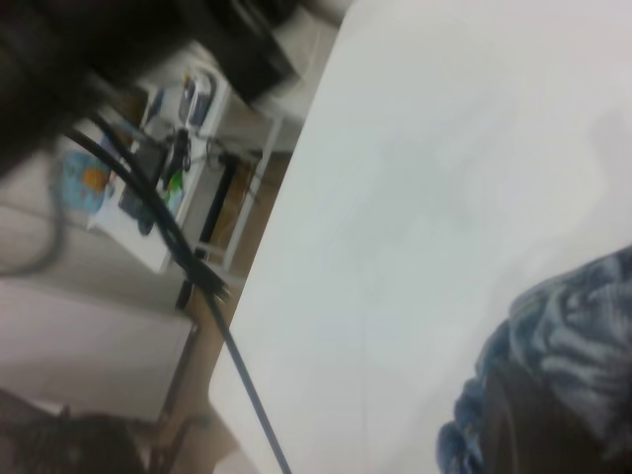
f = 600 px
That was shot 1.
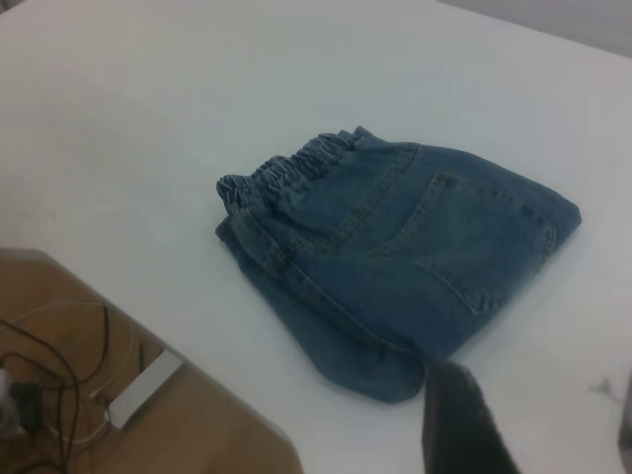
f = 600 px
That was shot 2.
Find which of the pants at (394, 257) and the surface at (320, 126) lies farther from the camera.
The surface at (320, 126)
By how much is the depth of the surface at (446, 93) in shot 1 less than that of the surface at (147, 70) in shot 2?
15.7 cm
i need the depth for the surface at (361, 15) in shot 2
Around 77.1 cm
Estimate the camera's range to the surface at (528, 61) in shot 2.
Around 68.6 cm
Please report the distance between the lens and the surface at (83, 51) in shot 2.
Around 77.6 cm
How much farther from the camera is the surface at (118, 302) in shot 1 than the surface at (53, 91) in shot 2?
210.8 cm
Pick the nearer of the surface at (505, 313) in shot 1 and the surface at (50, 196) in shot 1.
The surface at (505, 313) in shot 1
